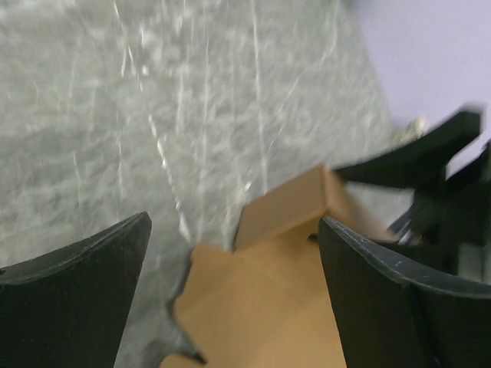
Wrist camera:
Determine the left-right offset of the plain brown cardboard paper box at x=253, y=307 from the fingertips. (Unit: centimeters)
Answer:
right: 1.4 centimeters
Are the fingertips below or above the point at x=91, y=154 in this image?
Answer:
below
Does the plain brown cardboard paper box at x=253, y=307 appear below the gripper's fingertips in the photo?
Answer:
yes
